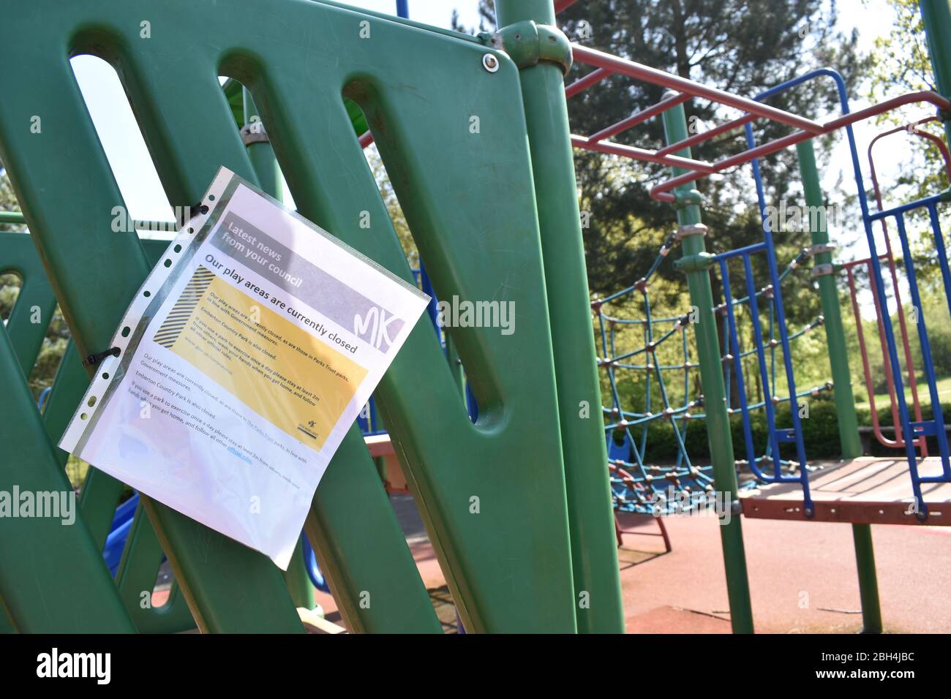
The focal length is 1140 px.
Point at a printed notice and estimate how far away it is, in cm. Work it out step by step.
Location: (243, 368)
Edge pixels: (165, 502), (322, 231)
Span in pixels = sqrt((322 - 165)^2 + (502 - 231)^2) = 313 px
Real span: about 28.5 cm
Depth = focal length * real span / span in pixels = 1140 * 28.5 / 313 = 103.8 cm
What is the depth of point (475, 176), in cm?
113.6
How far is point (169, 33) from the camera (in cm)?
103.3
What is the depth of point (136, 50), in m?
1.023
